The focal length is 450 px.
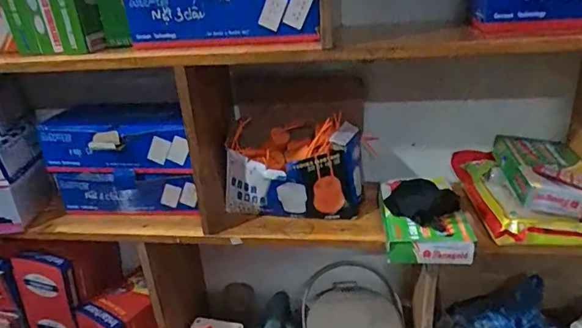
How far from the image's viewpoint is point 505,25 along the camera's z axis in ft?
2.015

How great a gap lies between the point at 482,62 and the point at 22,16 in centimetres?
86.0

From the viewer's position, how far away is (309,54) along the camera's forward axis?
2.008ft

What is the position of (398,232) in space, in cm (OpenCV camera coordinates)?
(15.7, 10.1, 65.8)

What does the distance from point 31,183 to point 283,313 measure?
1.948ft

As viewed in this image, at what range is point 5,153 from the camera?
0.837 metres

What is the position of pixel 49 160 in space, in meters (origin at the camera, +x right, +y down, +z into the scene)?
(-0.456, -0.006, 0.847)

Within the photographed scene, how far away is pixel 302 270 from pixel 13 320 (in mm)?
649

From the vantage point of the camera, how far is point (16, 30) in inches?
36.99

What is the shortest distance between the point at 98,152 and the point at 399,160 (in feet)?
1.820

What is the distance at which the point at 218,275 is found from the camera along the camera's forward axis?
3.594 ft

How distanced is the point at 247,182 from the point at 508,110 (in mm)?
488

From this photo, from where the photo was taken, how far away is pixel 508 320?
808 millimetres

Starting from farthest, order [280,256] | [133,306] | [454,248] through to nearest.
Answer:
[280,256], [133,306], [454,248]

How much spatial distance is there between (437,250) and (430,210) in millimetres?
67

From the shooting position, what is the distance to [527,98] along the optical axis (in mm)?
798

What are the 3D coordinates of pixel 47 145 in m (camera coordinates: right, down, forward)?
(-0.452, -0.035, 0.833)

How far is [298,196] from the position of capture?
74.8cm

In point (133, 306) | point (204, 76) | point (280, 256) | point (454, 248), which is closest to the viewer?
point (454, 248)

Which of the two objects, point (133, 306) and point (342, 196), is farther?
point (133, 306)

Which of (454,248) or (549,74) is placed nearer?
(454,248)

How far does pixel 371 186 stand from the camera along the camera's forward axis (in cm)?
85.1

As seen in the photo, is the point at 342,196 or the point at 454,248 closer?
the point at 454,248
